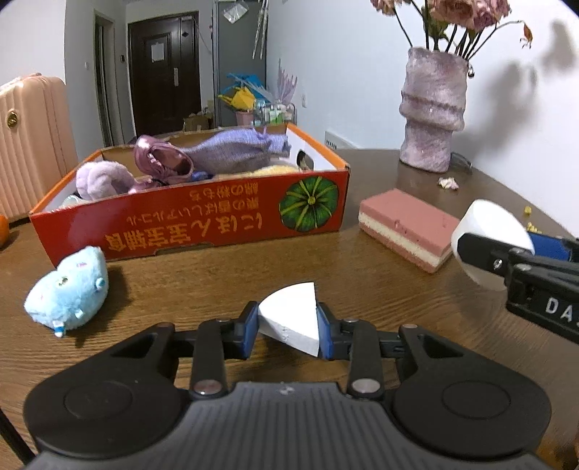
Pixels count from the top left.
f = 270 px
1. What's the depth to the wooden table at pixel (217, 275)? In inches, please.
8.8 in
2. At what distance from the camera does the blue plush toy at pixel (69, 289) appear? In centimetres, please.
14.8 cm
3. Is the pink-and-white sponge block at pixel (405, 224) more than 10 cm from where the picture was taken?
yes
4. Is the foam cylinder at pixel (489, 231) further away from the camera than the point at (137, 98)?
no
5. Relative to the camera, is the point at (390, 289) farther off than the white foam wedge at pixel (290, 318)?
yes
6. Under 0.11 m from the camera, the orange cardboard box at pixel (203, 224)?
no
